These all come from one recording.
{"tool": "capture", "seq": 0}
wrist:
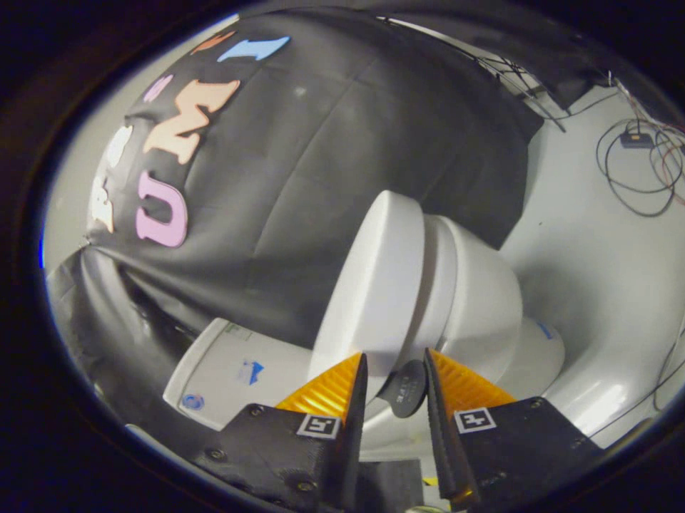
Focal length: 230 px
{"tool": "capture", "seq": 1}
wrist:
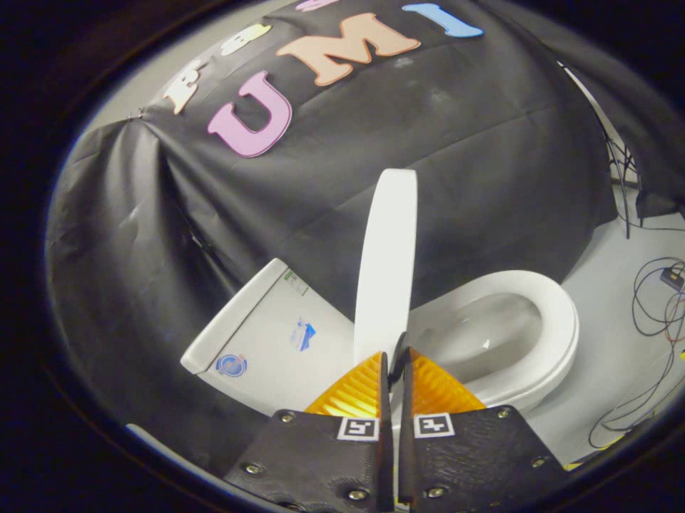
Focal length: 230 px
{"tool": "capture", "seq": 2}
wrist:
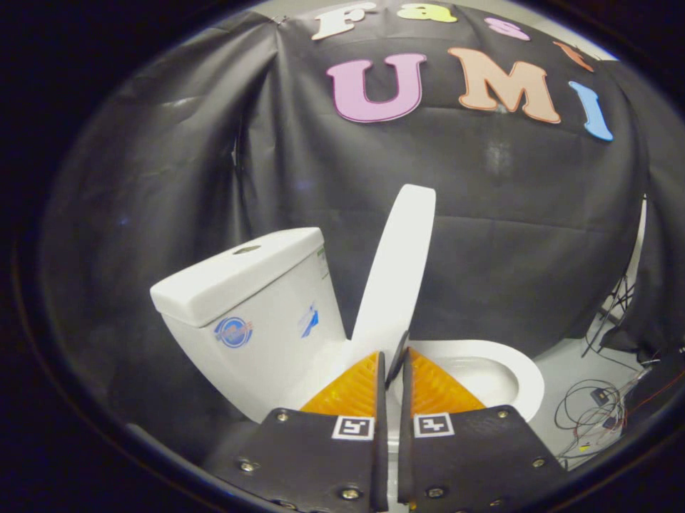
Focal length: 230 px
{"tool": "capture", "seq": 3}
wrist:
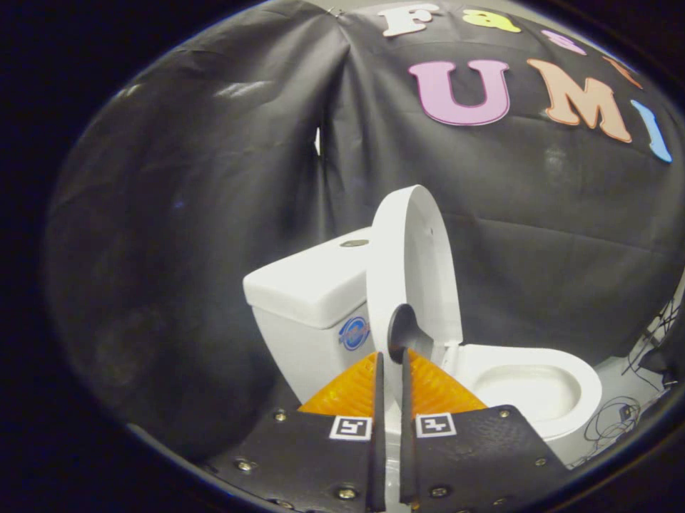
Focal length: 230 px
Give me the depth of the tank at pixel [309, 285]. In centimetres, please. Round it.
The camera is separated from the tank at pixel [309, 285] by 19 centimeters.
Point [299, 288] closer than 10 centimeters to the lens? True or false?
False
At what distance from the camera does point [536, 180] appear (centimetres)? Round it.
Point [536, 180] lies at roughly 44 centimeters from the camera.
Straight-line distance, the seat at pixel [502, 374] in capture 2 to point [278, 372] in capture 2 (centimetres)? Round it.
Between the seat at pixel [502, 374] in capture 2 and point [278, 372] in capture 2, the distance is 38 centimeters.
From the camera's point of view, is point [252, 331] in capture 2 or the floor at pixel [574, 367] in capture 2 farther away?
Comparing point [252, 331] in capture 2 and the floor at pixel [574, 367] in capture 2, the more distant object is the floor at pixel [574, 367] in capture 2.
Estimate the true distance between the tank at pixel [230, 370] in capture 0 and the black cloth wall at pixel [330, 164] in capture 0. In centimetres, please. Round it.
Going straight from the tank at pixel [230, 370] in capture 0 to the black cloth wall at pixel [330, 164] in capture 0 covers 59 centimeters.
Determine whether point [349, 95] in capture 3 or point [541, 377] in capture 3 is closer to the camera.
Of point [349, 95] in capture 3 and point [541, 377] in capture 3, the lower depth value goes to point [541, 377] in capture 3.
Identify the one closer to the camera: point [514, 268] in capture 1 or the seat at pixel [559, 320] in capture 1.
Between point [514, 268] in capture 1 and the seat at pixel [559, 320] in capture 1, the one closer to the camera is the seat at pixel [559, 320] in capture 1.
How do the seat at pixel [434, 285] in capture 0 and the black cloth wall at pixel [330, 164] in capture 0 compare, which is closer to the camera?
Looking at the seat at pixel [434, 285] in capture 0 and the black cloth wall at pixel [330, 164] in capture 0, the camera sits closer to the seat.
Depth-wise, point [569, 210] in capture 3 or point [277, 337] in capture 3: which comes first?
From the camera's viewpoint, the closer of point [569, 210] in capture 3 and point [277, 337] in capture 3 is point [277, 337] in capture 3.
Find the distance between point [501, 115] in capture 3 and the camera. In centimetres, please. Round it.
Point [501, 115] in capture 3 is at a depth of 43 centimeters.
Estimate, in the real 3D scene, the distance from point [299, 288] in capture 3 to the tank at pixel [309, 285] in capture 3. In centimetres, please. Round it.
The actual distance between point [299, 288] in capture 3 and the tank at pixel [309, 285] in capture 3 is close to 1 centimeter.
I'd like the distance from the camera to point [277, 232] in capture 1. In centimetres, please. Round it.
Relative to the camera, point [277, 232] in capture 1 sits at a depth of 77 centimeters.
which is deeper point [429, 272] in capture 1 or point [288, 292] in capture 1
Between point [429, 272] in capture 1 and point [288, 292] in capture 1, the object deeper in the scene is point [429, 272] in capture 1.
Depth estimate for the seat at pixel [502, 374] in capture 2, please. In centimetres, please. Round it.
The scene depth at the seat at pixel [502, 374] in capture 2 is 30 centimeters.
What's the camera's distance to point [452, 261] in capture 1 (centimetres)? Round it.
Point [452, 261] in capture 1 is at a depth of 65 centimeters.
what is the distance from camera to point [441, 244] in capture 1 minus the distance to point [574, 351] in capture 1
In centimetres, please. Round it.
The extra depth of point [441, 244] in capture 1 over point [574, 351] in capture 1 is 48 centimeters.
